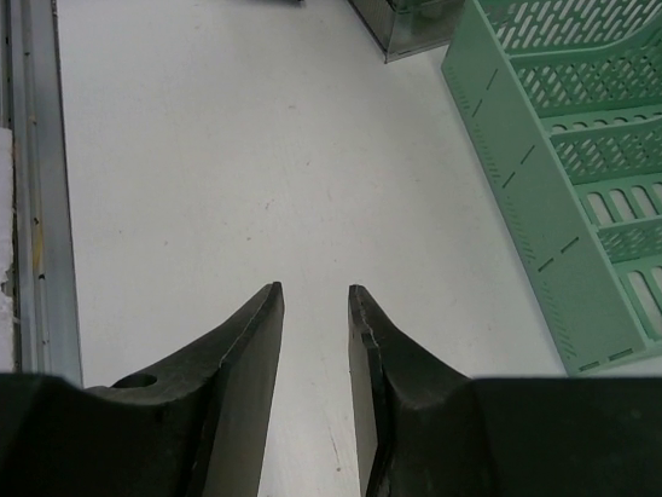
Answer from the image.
- Which has more distance from the camera: the point at (179, 21) or the point at (92, 146)?
- the point at (179, 21)
- Where along the depth axis is the point at (451, 233), counting from the camera?
- 40.6 centimetres
- How long would a straight line from the point at (58, 133) to the point at (179, 21) be?
- 17.5 centimetres
